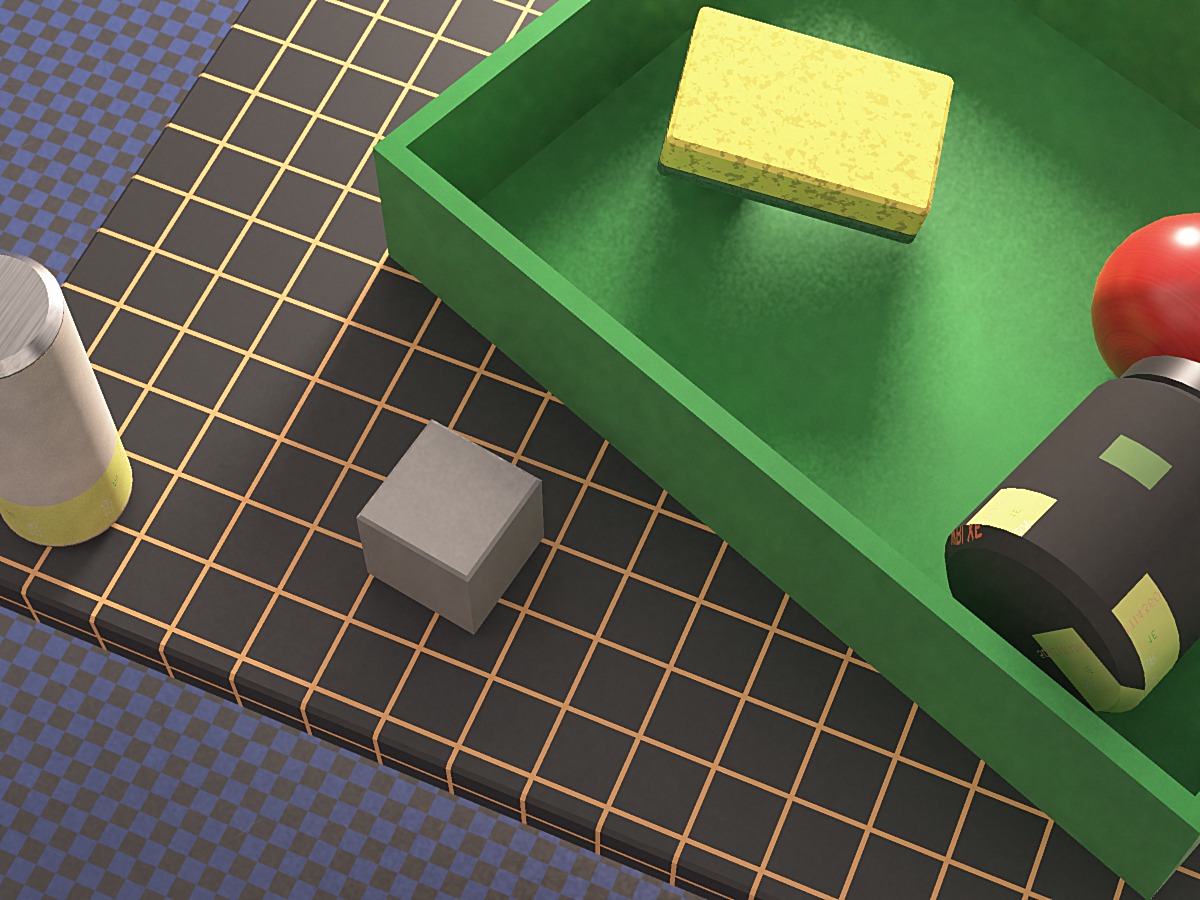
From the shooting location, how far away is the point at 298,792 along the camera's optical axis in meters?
1.463

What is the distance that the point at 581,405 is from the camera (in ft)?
2.798

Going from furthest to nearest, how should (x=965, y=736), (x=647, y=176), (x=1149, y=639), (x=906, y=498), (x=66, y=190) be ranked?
(x=66, y=190) > (x=647, y=176) > (x=906, y=498) > (x=965, y=736) > (x=1149, y=639)

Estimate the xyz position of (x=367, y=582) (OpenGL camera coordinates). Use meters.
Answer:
(-0.090, -0.051, -0.827)

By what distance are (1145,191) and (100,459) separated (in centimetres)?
45.1

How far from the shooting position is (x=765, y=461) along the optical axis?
0.768m

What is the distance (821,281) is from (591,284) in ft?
0.315

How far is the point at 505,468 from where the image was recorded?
79.5 cm

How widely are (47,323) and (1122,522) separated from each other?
375 millimetres

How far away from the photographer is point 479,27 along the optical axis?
96.1 cm

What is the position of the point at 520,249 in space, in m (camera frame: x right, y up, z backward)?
(-0.030, 0.076, -0.812)

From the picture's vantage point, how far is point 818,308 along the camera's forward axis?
0.885 meters

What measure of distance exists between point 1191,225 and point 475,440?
29.1 centimetres

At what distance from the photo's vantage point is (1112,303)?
2.698ft

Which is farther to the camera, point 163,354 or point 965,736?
point 163,354

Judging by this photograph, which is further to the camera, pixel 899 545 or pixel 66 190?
pixel 66 190

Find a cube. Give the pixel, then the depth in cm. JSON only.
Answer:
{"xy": [452, 526], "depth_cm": 78.4}

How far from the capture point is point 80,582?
2.712 ft
